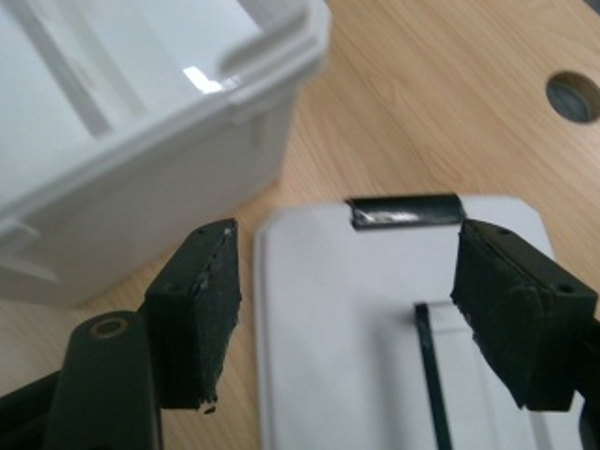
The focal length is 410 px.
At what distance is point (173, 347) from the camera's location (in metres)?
0.072

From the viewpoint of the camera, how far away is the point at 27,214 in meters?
0.118

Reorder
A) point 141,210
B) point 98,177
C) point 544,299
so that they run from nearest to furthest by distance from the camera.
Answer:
point 544,299 < point 98,177 < point 141,210

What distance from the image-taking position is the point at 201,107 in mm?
131

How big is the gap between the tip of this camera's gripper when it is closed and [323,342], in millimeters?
112

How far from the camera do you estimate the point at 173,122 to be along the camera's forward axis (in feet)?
0.422

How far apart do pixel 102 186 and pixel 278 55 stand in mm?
72

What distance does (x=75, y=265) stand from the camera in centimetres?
18.1

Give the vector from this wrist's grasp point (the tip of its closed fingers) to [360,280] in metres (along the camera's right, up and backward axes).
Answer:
(0.021, -0.022, -0.111)

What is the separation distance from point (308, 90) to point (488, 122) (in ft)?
0.446

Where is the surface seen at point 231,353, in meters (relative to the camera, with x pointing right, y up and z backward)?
(-0.039, -0.073, -0.232)

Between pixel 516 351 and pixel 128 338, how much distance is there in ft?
0.229

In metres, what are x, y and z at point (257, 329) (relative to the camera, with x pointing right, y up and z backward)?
(-0.023, -0.056, -0.221)

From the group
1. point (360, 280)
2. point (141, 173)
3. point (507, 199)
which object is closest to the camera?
point (141, 173)

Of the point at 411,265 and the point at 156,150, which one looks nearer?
the point at 156,150

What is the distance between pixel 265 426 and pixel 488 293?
160 millimetres

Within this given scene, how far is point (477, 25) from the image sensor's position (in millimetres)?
327

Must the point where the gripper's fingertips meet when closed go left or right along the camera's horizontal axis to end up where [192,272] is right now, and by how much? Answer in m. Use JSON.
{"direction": "left", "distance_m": 0.032}

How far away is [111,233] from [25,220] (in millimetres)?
56

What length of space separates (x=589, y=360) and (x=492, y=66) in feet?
1.009

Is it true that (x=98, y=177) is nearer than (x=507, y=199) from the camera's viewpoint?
Yes

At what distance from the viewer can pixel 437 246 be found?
233 millimetres

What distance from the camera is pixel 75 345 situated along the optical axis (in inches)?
2.50

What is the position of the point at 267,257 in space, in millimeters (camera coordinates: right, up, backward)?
(-18, -18, -223)

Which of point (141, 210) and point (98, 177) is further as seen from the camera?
point (141, 210)

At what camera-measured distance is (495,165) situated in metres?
0.288

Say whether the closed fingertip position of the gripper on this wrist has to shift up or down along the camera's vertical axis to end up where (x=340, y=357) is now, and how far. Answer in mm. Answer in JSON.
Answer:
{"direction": "down", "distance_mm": 60}
